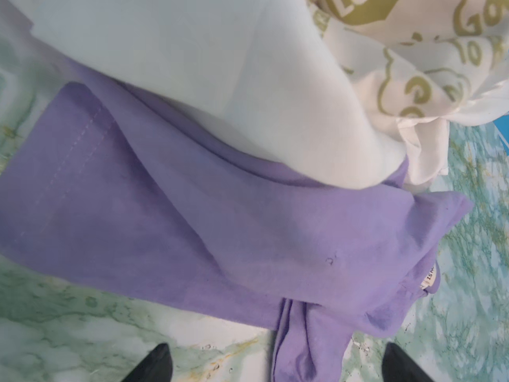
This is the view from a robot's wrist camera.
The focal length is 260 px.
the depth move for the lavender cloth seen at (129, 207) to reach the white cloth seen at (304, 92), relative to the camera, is closer
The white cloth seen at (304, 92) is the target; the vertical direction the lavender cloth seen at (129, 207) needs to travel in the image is up.
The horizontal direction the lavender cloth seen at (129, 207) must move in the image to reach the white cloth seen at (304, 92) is right.
